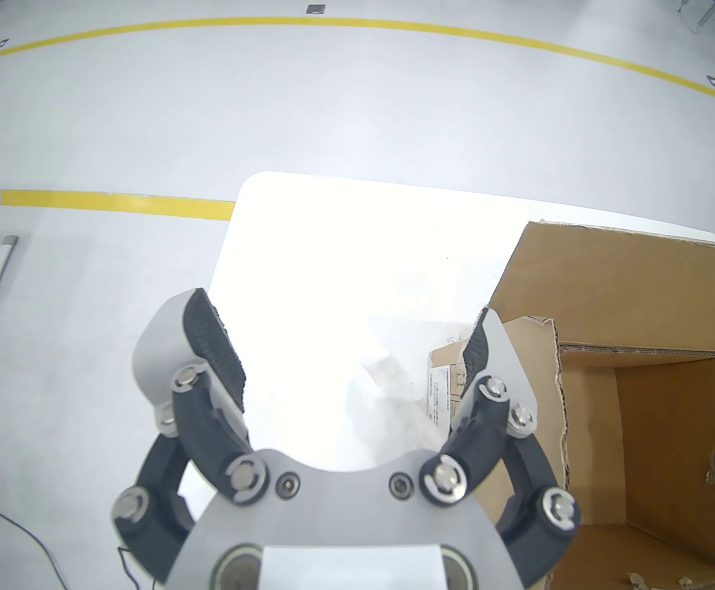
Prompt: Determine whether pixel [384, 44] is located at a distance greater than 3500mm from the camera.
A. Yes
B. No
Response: B.

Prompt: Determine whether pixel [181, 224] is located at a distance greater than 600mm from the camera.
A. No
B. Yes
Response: B.

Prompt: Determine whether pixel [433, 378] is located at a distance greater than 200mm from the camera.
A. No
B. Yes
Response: B.

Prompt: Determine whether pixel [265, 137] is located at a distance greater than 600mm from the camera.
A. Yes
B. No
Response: A.

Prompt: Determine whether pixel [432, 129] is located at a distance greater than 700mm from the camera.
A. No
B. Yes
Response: B.

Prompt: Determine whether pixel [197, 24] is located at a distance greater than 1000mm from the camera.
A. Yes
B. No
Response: A.

